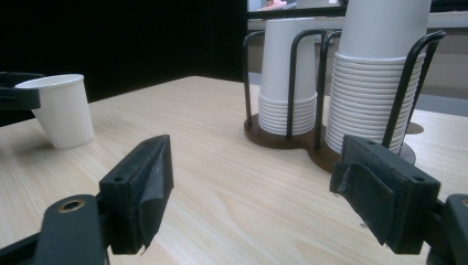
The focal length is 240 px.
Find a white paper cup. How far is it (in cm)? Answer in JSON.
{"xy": [62, 115], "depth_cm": 31.9}
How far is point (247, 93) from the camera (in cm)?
31.2
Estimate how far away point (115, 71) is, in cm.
86.0
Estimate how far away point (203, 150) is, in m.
0.309
